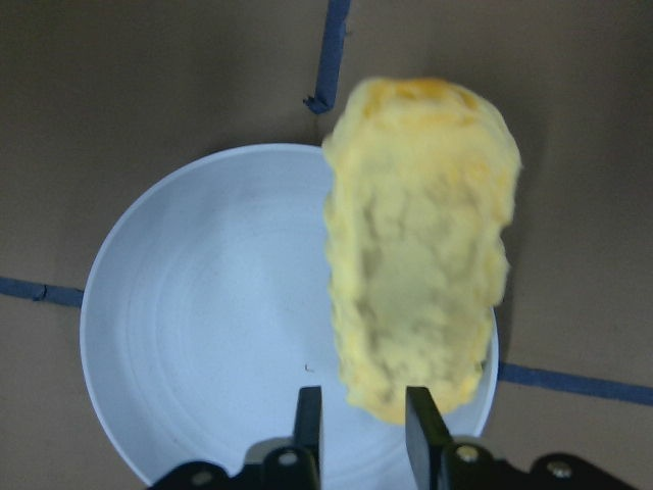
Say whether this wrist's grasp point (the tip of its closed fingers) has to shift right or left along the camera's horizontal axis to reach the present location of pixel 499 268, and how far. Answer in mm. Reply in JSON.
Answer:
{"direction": "right", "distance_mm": 59}

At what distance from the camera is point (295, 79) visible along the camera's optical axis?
22.5 cm

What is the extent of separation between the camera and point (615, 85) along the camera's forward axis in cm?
21.6

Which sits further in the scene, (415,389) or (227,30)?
(227,30)

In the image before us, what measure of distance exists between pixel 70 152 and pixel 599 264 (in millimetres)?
269

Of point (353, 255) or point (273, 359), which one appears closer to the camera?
point (353, 255)

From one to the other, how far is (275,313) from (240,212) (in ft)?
0.181

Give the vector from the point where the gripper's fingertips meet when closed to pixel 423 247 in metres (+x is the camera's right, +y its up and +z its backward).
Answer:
(0.024, 0.058, -0.022)

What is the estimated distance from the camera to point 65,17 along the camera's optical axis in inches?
8.93

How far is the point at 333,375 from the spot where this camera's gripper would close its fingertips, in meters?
0.089

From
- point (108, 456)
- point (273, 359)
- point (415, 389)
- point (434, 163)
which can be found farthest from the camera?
point (108, 456)

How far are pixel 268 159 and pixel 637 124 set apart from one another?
172 millimetres

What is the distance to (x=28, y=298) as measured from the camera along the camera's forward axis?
25.4cm

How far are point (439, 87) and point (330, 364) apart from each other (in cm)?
14.7

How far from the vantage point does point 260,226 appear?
9.30 inches

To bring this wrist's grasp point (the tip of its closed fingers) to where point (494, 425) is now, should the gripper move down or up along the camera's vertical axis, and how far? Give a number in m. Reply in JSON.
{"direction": "down", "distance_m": 0.037}

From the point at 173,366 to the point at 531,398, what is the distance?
0.188 metres

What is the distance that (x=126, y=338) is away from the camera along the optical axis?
242 millimetres

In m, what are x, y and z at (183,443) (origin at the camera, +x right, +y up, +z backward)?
(-0.081, -0.109, -0.254)

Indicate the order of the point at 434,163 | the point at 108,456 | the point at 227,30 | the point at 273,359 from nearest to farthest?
the point at 434,163
the point at 227,30
the point at 273,359
the point at 108,456

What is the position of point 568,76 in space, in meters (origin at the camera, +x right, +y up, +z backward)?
(0.109, 0.076, -0.217)

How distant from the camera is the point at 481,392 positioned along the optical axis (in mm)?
217

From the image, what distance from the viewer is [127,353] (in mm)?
243

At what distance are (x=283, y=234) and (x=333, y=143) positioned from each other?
70mm

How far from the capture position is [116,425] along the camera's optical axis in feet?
0.774

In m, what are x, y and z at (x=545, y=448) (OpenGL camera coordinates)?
(0.113, -0.110, -0.249)

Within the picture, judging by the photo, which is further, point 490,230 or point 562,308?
point 562,308
